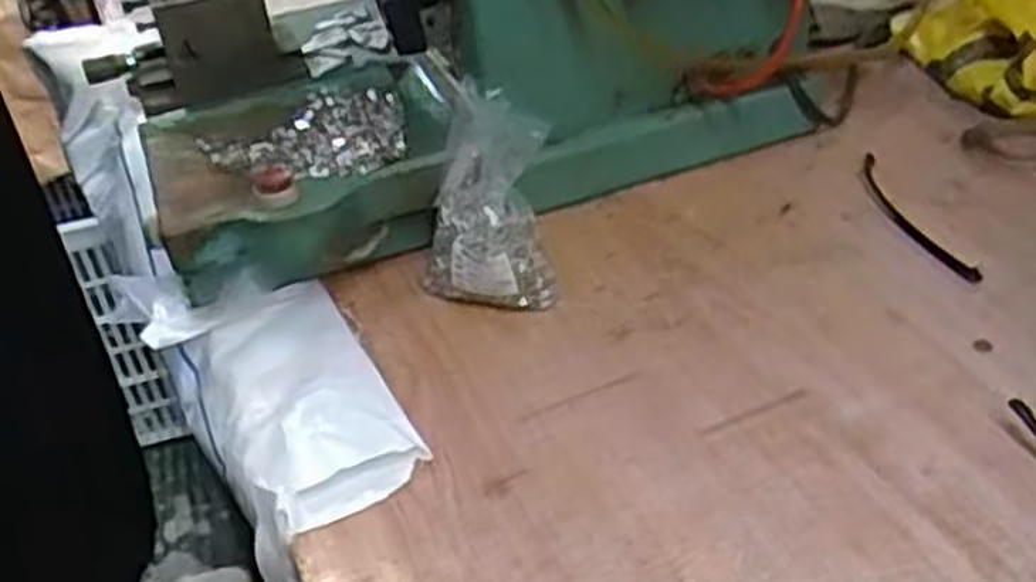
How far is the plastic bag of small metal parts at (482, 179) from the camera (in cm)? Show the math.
Edge pixels: (500, 97), (467, 302)
Actual size ≈ 11.4 cm
Size in pixels = √((500 − 467)² + (302 − 97)²) = 208 px
Focal length ≈ 1060 px
Distance from the camera = focal length × actual size ÷ size in pixels = 1060 × 11.4 ÷ 208 = 58.1 cm
